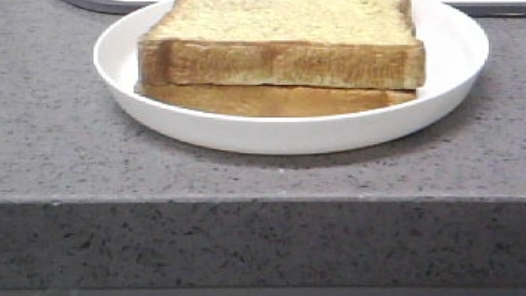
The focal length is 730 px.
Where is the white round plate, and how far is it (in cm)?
(455, 49), 37.2 cm
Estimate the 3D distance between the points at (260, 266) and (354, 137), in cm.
5.9
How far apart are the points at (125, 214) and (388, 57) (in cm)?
11.4
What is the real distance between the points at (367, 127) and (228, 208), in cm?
6.0
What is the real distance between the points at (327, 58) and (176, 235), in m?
0.088
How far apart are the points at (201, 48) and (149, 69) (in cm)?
2.2
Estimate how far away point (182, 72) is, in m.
0.293
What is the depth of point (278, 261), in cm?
27.0
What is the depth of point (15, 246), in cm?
26.6
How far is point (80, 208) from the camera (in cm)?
26.0
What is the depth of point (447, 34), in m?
0.381
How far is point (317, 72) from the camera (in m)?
0.289
